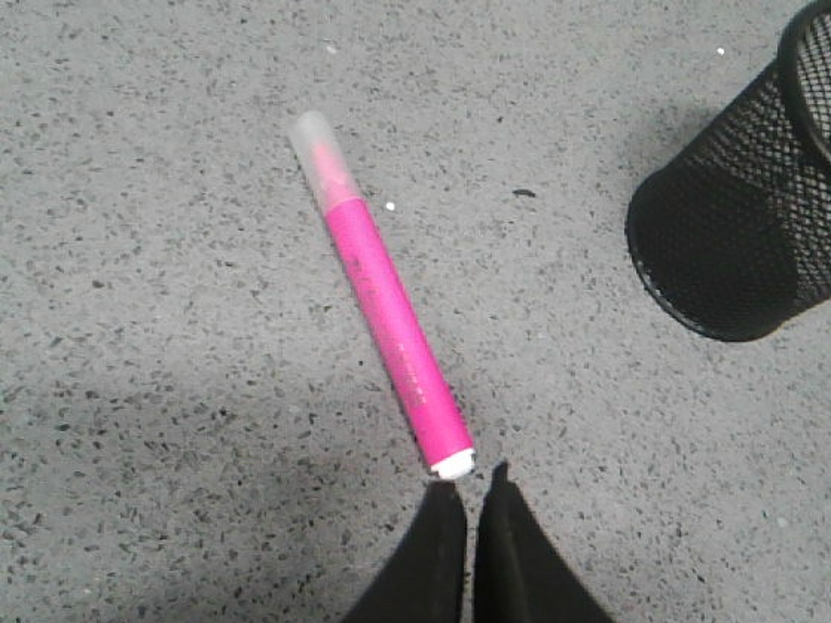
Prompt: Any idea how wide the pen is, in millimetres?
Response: 15mm

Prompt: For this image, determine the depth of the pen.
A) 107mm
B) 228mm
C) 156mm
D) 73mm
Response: B

